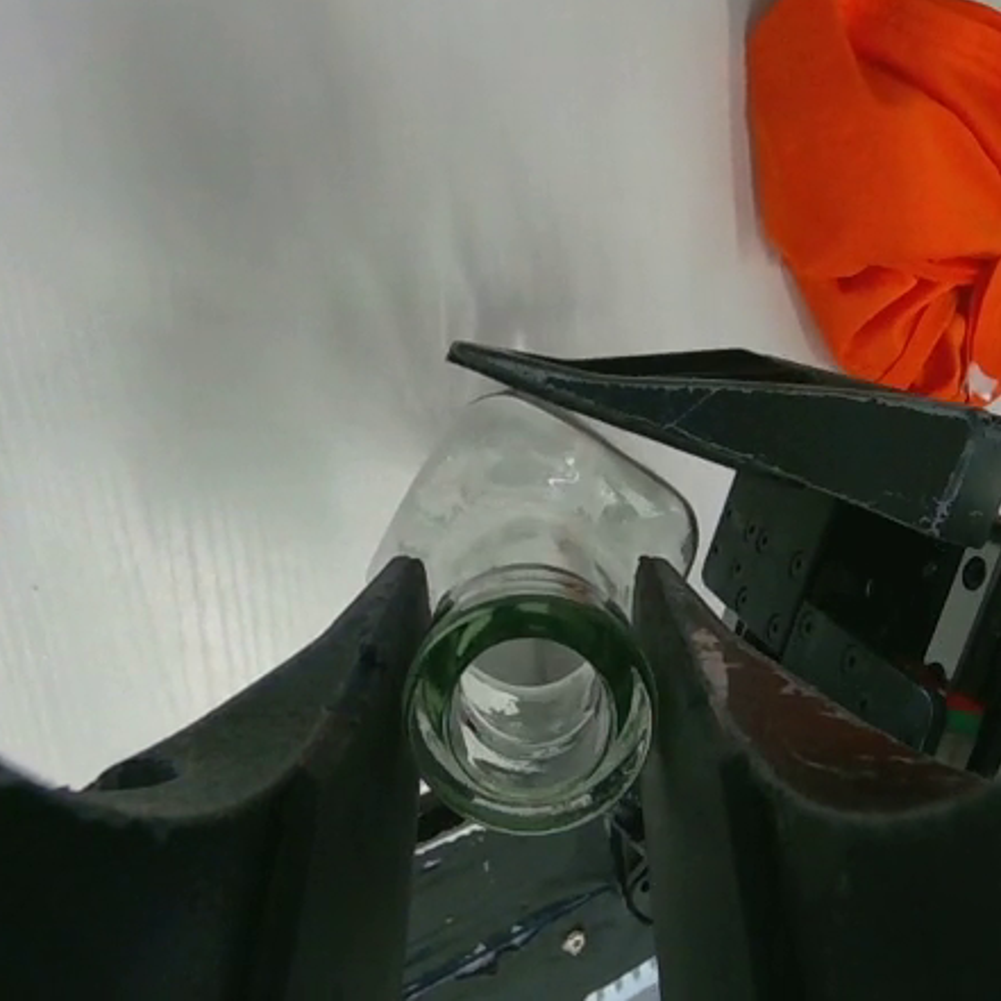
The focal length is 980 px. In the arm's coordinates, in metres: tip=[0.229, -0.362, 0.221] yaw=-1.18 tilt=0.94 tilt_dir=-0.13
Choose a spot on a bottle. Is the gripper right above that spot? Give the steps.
Bottle: at (559, 684)
Spot straight below the gripper: (177, 459)
Error right in the picture ≈ -0.010 m (measured parallel to the ground, though from here the point appears right of the landing spot)
Error up in the picture ≈ -0.009 m
Picture right, in the arm's axes = (cos(yaw), sin(yaw)) = (cos(-1.18), sin(-1.18)) = (0.381, -0.925)
Picture up, in the arm's axes = (-sin(yaw), cos(yaw)) = (0.925, 0.381)
Move = error right · picture right + error up · picture up = -0.010 · (0.381, -0.925) + (-0.009) · (0.925, 0.381) = (-0.012, 0.006) m
Goal = tip + move = (0.229, -0.362) + (-0.012, 0.006) = (0.217, -0.356) m
Length of the move = √((-0.012)² + 0.006²) = 0.013 m
Lined up (within 0.02 m)? 0.013 < 0.02, so yes
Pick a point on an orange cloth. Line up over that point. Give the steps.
Orange cloth: at (934, 121)
Spot straight below the gripper: (177, 459)
Error right in the picture ≈ 0.290 m
Error up in the picture ≈ 0.129 m
Picture right, in the arm's axes = (cos(yaw), sin(yaw)) = (cos(-1.18), sin(-1.18)) = (0.381, -0.925)
Picture up, in the arm's axes = (-sin(yaw), cos(yaw)) = (0.925, 0.381)
Move = error right · picture right + error up · picture up = 0.290 · (0.381, -0.925) + 0.129 · (0.925, 0.381) = (0.230, -0.219) m
Goal = tip + move = (0.229, -0.362) + (0.230, -0.219) = (0.459, -0.581) m
Length of the move = √(0.230² + (-0.219)²) = 0.318 m
Already lined up (within 0.02 m)? 0.318 ≥ 0.02, so no
